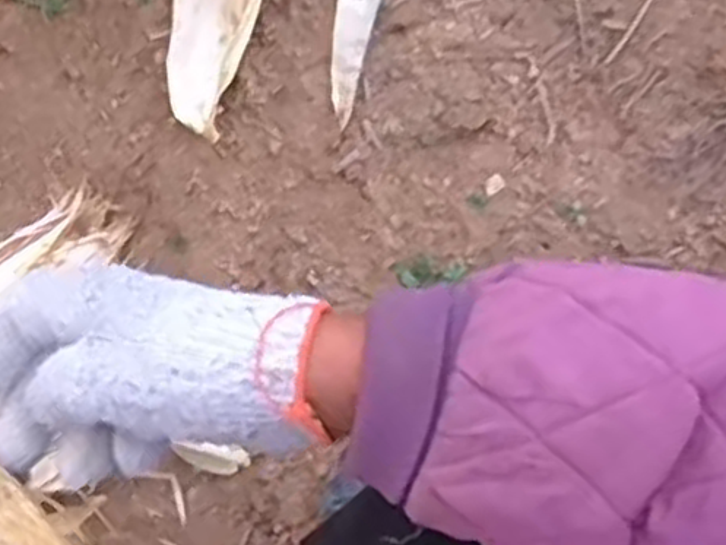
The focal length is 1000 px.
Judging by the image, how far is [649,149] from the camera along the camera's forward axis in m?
0.747

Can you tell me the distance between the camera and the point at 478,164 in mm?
752

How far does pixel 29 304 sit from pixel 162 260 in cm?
45.8

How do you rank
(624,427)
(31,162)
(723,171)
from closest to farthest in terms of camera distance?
(624,427) < (723,171) < (31,162)

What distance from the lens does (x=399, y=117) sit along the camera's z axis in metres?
0.760

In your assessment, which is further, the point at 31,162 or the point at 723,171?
the point at 31,162

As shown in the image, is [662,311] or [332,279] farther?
[332,279]

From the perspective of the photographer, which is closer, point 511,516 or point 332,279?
point 511,516

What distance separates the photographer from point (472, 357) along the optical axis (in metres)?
0.317

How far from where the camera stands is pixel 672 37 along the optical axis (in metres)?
0.752

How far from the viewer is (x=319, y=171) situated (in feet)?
2.500

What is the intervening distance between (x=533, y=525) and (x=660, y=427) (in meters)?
0.048

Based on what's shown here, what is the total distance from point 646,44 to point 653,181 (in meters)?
0.096

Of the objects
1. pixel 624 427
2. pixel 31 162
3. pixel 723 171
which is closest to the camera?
pixel 624 427

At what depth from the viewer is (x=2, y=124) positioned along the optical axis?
2.692ft

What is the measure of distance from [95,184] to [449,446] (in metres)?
0.555

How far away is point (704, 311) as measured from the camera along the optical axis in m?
0.324

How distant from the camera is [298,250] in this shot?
2.510ft

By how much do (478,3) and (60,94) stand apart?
33.4 cm

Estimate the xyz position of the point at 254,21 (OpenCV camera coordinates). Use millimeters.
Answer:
(-84, -186, 762)

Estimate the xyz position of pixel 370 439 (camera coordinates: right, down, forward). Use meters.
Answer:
(0.001, 0.055, 0.335)

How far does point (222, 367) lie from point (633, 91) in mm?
514

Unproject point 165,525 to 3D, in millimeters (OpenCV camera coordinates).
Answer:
(-159, 203, 782)
